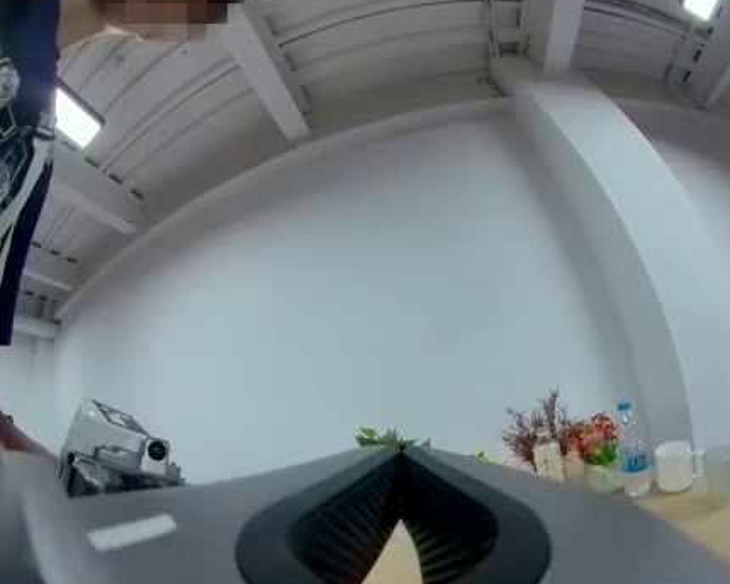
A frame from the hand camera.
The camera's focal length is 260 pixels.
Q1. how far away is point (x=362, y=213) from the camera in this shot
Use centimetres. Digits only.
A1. 139.6

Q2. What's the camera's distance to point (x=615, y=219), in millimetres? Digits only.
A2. 758

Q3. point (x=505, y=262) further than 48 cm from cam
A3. yes

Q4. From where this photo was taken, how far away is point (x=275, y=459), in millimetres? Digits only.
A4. 1067

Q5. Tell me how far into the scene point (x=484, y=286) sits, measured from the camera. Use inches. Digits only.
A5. 41.9

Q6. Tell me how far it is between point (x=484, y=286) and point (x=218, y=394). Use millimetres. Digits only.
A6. 1509

